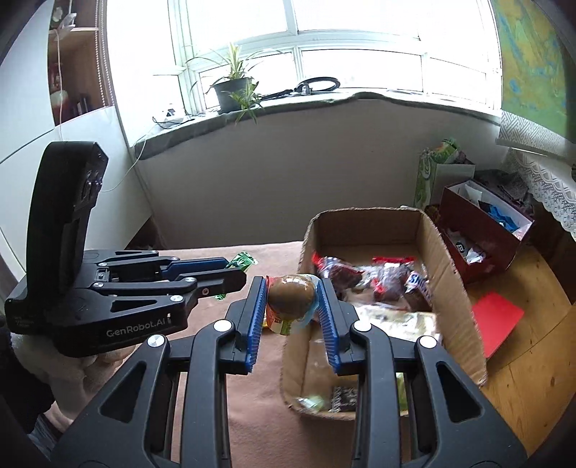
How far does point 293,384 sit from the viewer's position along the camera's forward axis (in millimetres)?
151

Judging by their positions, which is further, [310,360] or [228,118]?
[228,118]

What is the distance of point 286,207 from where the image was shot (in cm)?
81.0

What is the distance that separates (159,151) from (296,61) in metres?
0.99

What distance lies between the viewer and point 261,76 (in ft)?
3.82

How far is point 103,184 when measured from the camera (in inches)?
22.21

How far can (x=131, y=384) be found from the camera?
0.04 metres

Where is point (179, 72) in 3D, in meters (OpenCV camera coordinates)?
(-0.700, -0.985, 1.028)

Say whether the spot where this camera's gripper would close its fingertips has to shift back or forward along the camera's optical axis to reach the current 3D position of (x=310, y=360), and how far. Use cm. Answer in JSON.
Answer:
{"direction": "forward", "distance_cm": 6.8}

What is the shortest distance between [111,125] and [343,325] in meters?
0.94

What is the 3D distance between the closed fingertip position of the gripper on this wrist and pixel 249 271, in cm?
20.5

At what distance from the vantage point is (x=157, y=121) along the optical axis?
80.8cm

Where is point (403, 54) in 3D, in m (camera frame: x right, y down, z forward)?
(0.754, -1.142, 0.987)

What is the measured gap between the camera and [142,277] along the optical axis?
14.7 cm

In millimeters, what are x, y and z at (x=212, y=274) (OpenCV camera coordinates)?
(-55, 34, 149)

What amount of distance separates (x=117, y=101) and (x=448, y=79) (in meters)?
1.95

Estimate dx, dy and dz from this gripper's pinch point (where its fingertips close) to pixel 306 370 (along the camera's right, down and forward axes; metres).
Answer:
(0.016, 0.105, 0.057)

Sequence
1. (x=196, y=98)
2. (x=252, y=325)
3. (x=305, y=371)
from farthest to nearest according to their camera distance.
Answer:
(x=196, y=98) → (x=305, y=371) → (x=252, y=325)

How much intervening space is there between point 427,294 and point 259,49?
1471 millimetres

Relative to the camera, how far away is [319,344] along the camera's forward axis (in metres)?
0.21

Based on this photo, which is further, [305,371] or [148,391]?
[305,371]

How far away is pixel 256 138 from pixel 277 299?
2.124 feet

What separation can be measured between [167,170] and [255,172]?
1.126 ft

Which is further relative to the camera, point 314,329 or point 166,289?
point 314,329

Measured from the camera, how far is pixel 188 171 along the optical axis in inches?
28.81

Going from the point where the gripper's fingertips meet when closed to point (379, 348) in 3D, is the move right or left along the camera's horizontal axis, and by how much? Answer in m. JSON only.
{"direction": "right", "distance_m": 0.030}

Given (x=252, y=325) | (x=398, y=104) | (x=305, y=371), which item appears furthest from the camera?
(x=398, y=104)
